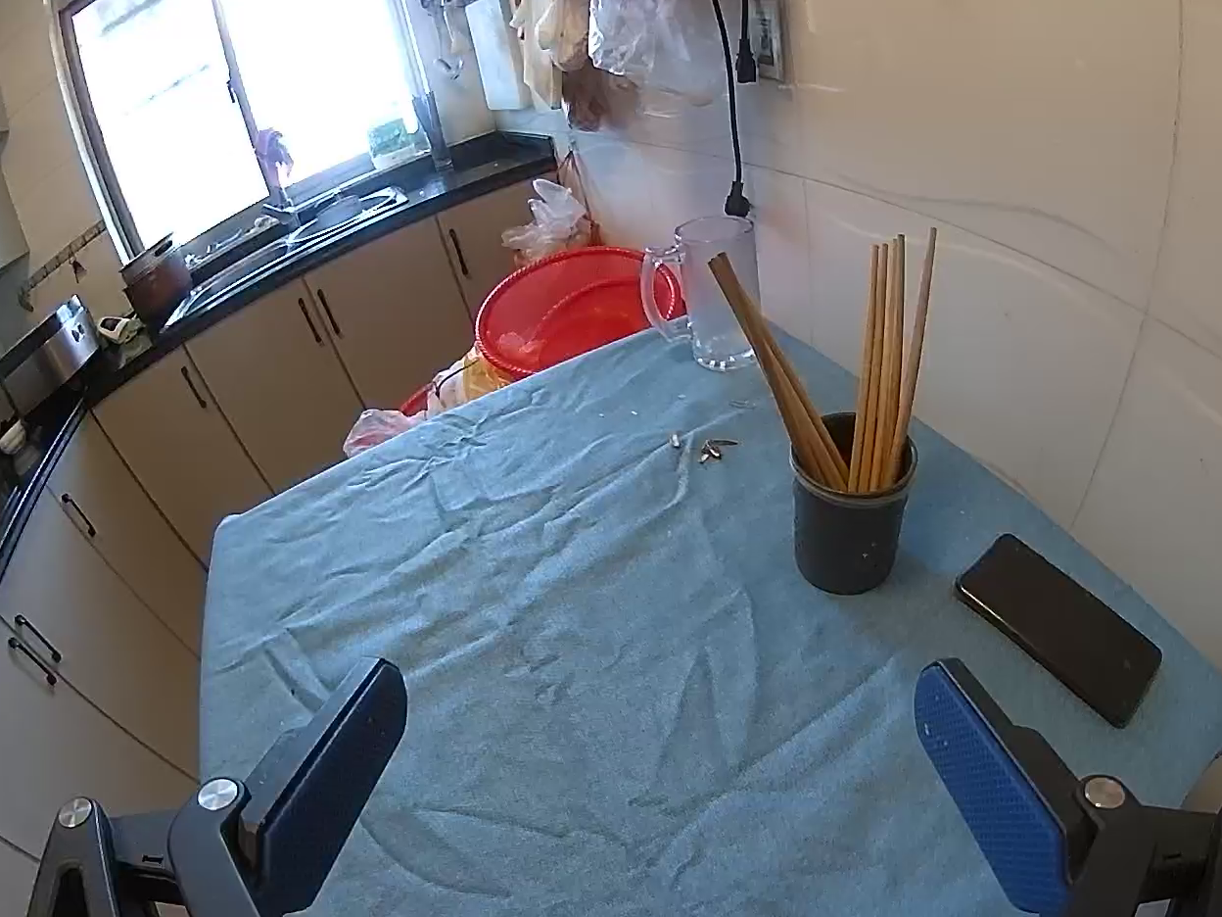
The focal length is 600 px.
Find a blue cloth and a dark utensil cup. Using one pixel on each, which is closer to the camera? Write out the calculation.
Blue cloth: at (664, 849), depth ≈ 29.3 cm
Dark utensil cup: at (843, 536), depth ≈ 36.7 cm
Depths: 29.3 < 36.7
Closer to the camera: blue cloth
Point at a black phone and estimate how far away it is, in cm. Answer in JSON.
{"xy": [1017, 589], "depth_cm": 36.8}
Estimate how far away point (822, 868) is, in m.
0.27
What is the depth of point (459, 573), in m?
0.47
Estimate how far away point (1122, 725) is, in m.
0.28
